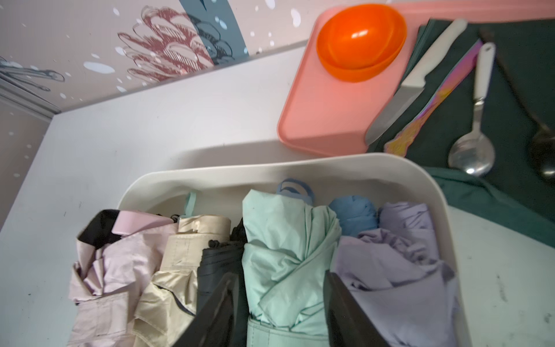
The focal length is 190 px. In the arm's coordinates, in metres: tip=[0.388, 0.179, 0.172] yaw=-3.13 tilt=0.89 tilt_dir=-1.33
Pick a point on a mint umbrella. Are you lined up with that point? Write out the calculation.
Mint umbrella: at (285, 240)
Going straight down, the gripper lands at: (298, 275)
Error right in the picture ≈ -0.009 m
Error up in the picture ≈ 0.022 m
Picture right, in the arm's axes = (cos(yaw), sin(yaw)) = (cos(-3.13), sin(-3.13)) = (-1.000, -0.012)
Picture up, in the arm's axes = (-sin(yaw), cos(yaw)) = (0.012, -1.000)
Move = error right * picture right + error up * picture up = -0.009 * (-1.000, -0.012) + 0.022 * (0.012, -1.000) = (0.009, -0.022) m
Goal = tip + move = (0.388, 0.179) + (0.009, -0.022) = (0.397, 0.157) m
Distance to move = sqrt(0.009^2 + (-0.022)^2) = 0.024 m
Lined up (within 0.02 m)? 0.024 >= 0.02, so no
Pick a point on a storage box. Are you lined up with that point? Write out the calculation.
Storage box: at (270, 171)
Going straight down, the gripper lands at: (298, 275)
Error right in the picture ≈ -0.036 m
Error up in the picture ≈ 0.095 m
Picture right, in the arm's axes = (cos(yaw), sin(yaw)) = (cos(-3.13), sin(-3.13)) = (-1.000, -0.012)
Picture up, in the arm's axes = (-sin(yaw), cos(yaw)) = (0.012, -1.000)
Move = error right * picture right + error up * picture up = -0.036 * (-1.000, -0.012) + 0.095 * (0.012, -1.000) = (0.037, -0.095) m
Goal = tip + move = (0.388, 0.179) + (0.037, -0.095) = (0.425, 0.084) m
Distance to move = sqrt(0.037^2 + (-0.095)^2) = 0.102 m
Lined up (within 0.02 m)? 0.102 >= 0.02, so no
